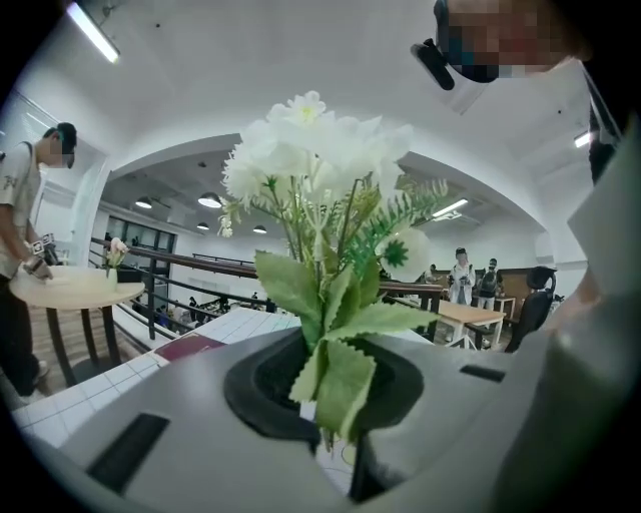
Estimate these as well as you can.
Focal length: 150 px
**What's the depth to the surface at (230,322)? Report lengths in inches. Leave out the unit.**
23.1

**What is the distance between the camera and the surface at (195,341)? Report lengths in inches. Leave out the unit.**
12.6

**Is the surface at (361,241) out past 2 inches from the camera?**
Yes.

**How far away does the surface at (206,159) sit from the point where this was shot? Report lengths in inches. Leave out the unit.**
96.6

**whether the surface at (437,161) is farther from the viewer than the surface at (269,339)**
Yes.

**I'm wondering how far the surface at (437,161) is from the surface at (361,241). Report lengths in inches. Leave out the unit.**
68.3

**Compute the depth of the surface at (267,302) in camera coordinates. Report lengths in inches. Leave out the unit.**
39.3

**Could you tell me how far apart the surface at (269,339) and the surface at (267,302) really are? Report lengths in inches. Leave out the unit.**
39.8

